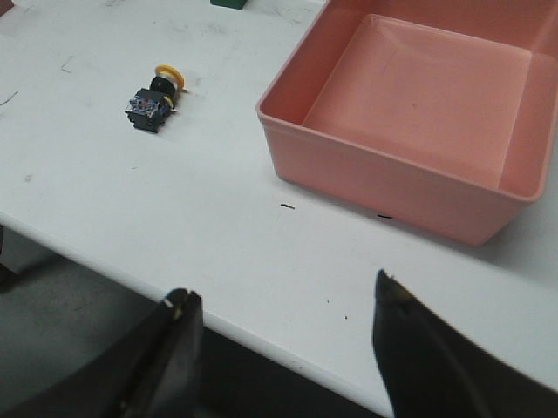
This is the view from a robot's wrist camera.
depth from camera for the point at [402, 174]
[mm]
354
Estimate how far from the lens the point at [326, 184] is. [mm]
424
What's the camera depth reading for the point at [302, 266] in mm?
404
Compute the depth difference, the point at [17, 280] minus the point at [243, 327]. [mm]
866
Along the viewing direction, how far away is the point at [286, 403] in mm?
1028
The point at [326, 184] to the point at [243, 327], how far in mm?
157
Estimate the distance that separates the point at [402, 174] and the point at [286, 403]. [mm]
848
